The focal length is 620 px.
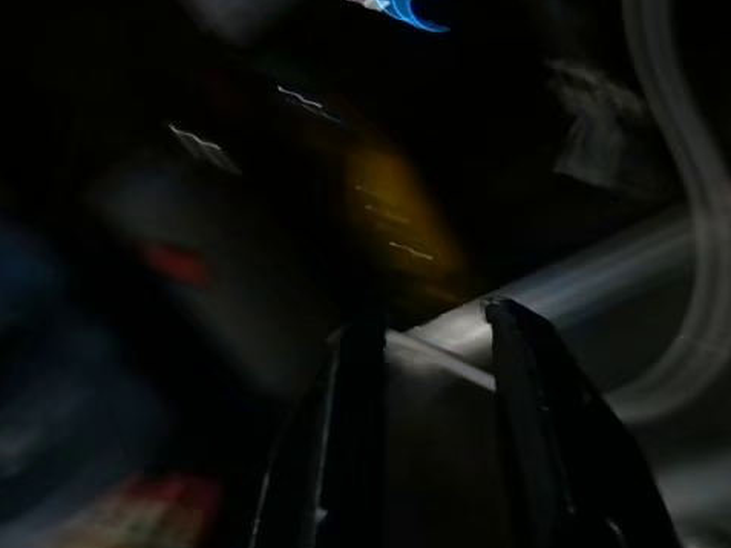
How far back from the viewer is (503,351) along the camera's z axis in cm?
9.3

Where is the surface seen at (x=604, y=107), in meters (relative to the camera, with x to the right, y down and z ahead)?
(0.173, -0.120, 0.430)

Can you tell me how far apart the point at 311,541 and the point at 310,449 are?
0.039 ft

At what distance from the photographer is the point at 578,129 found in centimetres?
44.7

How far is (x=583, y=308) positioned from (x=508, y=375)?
1.384 feet

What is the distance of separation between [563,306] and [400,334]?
13.8 cm

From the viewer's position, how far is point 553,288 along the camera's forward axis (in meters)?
0.490

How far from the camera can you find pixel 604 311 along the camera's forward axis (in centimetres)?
47.6

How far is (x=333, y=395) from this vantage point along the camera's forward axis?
0.266 feet

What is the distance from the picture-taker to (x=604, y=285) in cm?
47.2

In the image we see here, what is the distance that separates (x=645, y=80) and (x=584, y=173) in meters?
0.081

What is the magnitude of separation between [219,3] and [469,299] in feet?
1.193

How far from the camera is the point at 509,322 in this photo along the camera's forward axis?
0.313ft

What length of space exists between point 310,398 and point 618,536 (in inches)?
1.55

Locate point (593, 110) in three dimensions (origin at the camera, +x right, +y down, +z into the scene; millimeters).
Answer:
(167, -119, 435)

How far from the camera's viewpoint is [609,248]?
1.535ft

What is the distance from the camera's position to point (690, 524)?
1.526ft

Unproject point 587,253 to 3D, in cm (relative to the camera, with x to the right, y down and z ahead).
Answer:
(17.5, -1.7, 47.7)
